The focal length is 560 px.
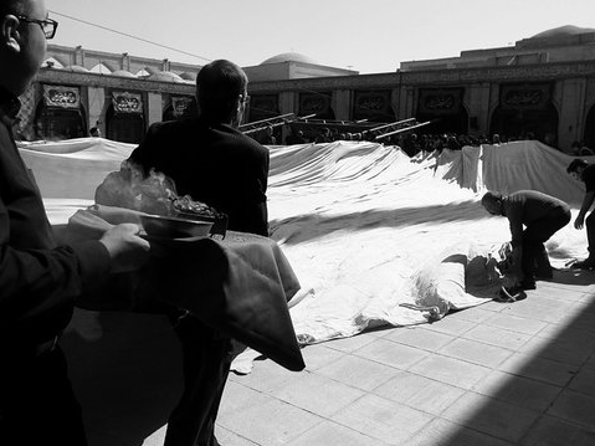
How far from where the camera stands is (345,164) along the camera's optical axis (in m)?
11.7

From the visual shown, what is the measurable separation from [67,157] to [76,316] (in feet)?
17.1

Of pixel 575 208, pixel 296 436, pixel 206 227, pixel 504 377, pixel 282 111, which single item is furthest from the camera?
pixel 282 111

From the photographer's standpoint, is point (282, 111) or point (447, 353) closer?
point (447, 353)

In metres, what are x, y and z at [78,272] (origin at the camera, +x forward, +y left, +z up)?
(1.01, 0.40, -0.09)

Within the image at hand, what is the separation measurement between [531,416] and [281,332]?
1.97m

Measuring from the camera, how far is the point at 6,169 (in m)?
0.95

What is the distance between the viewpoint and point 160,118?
2636 centimetres

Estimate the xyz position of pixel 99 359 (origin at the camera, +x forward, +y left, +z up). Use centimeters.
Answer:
(301, 107, -74)

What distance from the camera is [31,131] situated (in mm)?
21730

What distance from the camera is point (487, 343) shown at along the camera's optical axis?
4.14m

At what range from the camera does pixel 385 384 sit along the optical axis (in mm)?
3360

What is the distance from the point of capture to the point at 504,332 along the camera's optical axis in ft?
14.5

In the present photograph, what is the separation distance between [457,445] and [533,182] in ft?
37.7

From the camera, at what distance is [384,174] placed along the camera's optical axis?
11670 millimetres

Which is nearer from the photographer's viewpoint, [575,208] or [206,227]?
[206,227]

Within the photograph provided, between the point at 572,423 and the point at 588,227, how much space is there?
4456mm

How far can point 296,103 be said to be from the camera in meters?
26.2

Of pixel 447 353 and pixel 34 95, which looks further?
pixel 34 95

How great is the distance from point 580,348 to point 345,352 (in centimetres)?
170

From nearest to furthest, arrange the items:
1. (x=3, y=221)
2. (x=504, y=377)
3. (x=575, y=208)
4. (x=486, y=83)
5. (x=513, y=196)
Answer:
(x=3, y=221)
(x=504, y=377)
(x=513, y=196)
(x=575, y=208)
(x=486, y=83)

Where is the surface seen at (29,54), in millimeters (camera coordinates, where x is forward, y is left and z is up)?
(1116, 538, 339)

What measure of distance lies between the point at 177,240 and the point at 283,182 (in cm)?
946
